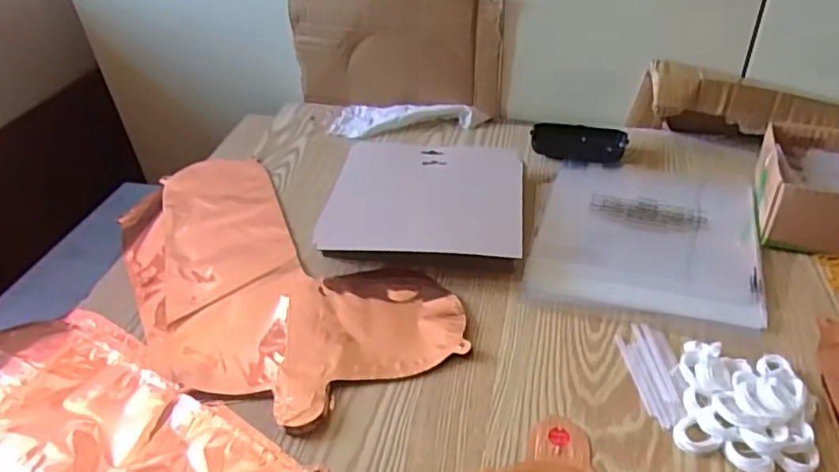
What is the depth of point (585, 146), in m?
0.727
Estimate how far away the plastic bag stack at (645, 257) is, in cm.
61.3
